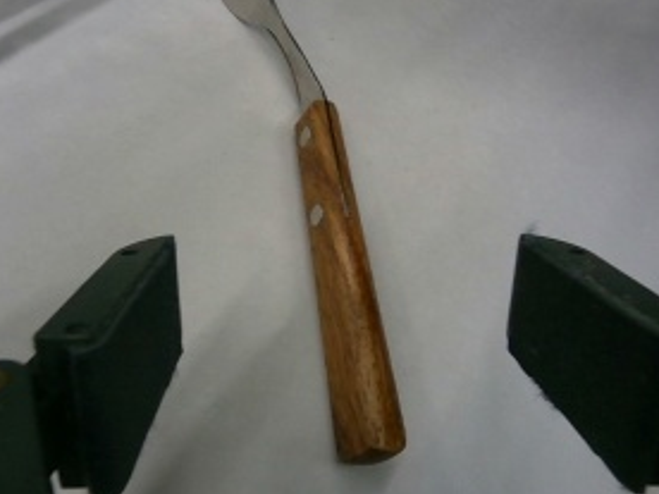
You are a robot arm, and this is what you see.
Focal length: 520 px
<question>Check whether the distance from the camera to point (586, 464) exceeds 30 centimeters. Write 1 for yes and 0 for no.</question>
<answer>0</answer>
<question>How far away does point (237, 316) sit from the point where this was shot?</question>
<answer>The camera is 13.1 centimeters from point (237, 316).</answer>
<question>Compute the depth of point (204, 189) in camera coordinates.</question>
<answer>That's 14.6 centimeters.</answer>
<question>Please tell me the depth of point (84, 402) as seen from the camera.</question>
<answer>Estimated at 6.1 centimeters.</answer>
